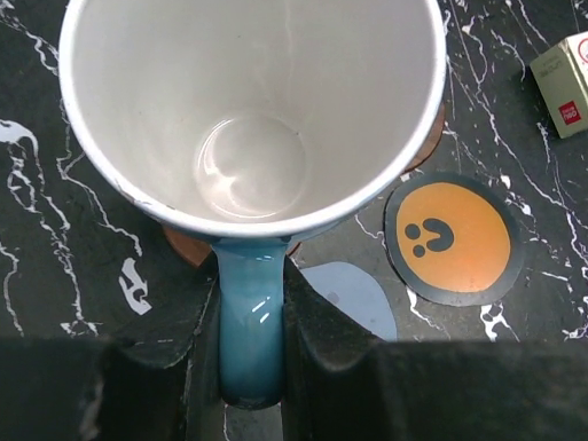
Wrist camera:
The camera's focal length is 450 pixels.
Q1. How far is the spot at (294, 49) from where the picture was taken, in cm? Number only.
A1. 13.5

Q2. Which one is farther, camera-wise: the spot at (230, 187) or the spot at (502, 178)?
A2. spot at (502, 178)

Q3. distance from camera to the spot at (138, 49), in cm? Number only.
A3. 11.2

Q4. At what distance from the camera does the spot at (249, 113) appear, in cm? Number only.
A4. 15.6

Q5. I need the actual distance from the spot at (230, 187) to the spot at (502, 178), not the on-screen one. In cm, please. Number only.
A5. 21.1

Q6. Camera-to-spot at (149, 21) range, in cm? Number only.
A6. 11.2

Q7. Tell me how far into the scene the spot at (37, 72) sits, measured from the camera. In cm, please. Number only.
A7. 25.3

